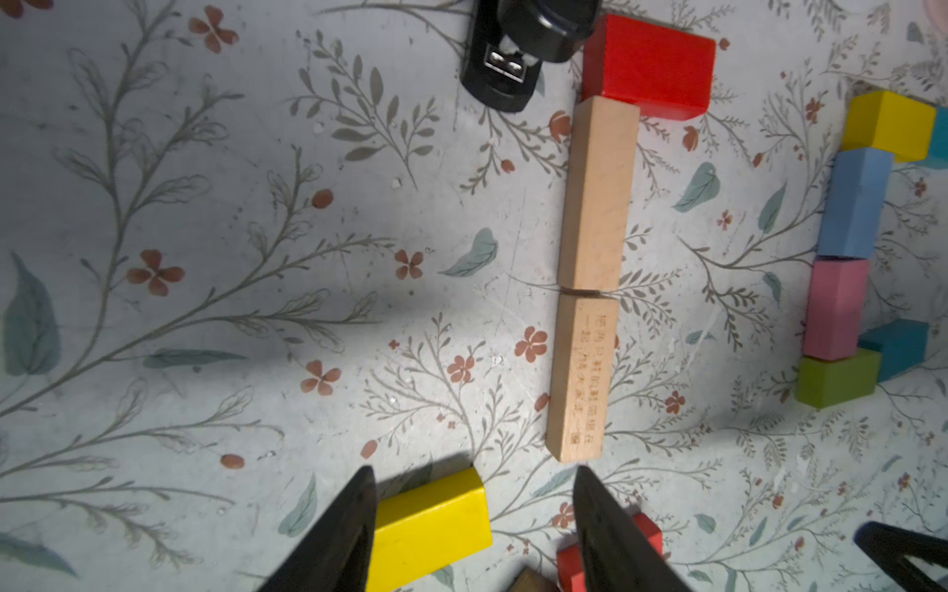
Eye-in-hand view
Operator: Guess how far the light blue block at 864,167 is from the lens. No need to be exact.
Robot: around 0.19 m
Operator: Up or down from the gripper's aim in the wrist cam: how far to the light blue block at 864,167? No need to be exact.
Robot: 0.06 m up
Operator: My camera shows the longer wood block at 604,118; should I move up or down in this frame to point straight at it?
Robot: up
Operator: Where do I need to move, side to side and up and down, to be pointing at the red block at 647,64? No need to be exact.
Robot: 0.07 m to the right and 0.11 m up
